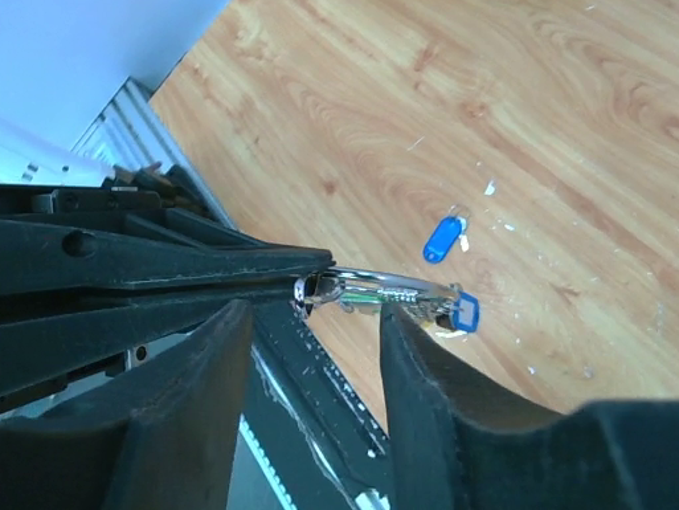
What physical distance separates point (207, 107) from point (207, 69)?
0.205 feet

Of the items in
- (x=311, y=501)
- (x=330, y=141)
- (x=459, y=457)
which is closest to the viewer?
(x=459, y=457)

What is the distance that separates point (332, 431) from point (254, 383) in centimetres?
10.4

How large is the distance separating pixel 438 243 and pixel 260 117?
293mm

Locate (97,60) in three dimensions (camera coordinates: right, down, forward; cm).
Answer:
(-35.2, -28.3, 73.5)

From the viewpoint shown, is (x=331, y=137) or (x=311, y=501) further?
(x=331, y=137)

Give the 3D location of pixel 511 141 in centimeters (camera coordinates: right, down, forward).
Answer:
(16.1, -10.7, 48.0)

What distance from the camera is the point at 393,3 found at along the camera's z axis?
1.901 feet

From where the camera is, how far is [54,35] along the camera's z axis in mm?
678

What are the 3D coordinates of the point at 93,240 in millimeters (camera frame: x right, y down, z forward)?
(-74, -4, 153)

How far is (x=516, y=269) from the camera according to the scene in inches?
17.84

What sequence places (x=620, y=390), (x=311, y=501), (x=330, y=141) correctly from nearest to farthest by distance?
1. (x=620, y=390)
2. (x=311, y=501)
3. (x=330, y=141)

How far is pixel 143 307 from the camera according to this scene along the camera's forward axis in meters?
0.159

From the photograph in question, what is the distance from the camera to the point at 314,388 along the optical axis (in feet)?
1.711

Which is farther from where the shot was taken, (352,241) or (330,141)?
(330,141)

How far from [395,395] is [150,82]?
32.14 inches

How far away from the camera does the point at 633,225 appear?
416mm

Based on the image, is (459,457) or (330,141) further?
(330,141)

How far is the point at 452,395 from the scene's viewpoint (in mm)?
82

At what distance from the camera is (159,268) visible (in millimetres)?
159

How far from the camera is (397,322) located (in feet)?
0.412

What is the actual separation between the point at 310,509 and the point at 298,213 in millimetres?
302
